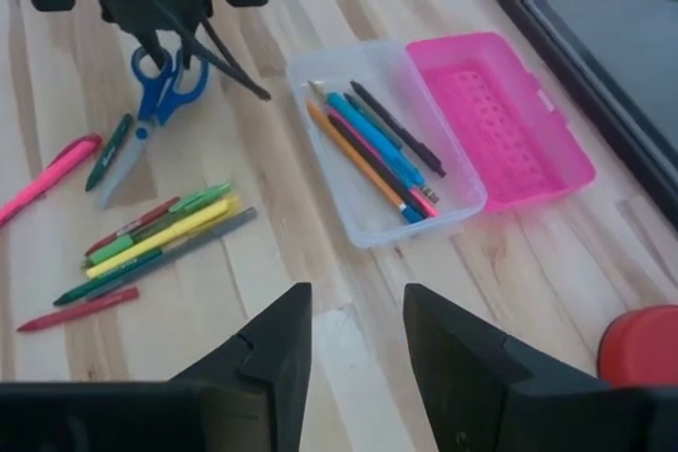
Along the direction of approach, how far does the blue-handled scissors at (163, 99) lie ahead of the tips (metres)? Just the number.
0.316
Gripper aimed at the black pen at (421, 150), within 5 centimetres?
nope
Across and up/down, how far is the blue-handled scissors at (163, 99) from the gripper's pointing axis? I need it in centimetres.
16.2 to the left; 3.5 up
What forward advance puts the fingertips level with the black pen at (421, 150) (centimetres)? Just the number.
31.1
